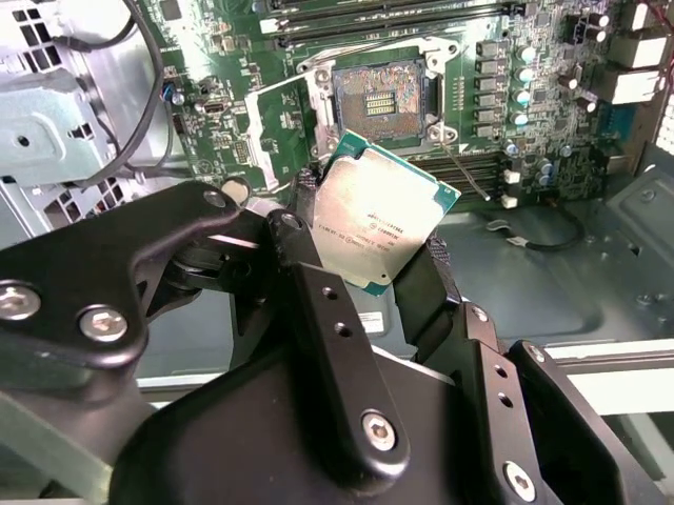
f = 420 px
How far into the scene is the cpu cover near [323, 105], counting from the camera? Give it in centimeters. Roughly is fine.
Approx. 27 centimeters.
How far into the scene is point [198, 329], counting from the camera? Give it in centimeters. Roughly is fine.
Approx. 25 centimeters.
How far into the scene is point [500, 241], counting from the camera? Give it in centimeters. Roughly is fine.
Approx. 30 centimeters.
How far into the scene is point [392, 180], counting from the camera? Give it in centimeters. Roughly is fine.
Approx. 14 centimeters.
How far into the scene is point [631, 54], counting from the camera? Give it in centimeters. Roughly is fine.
Approx. 24 centimeters.
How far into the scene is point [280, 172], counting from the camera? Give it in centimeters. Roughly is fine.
Approx. 31 centimeters.
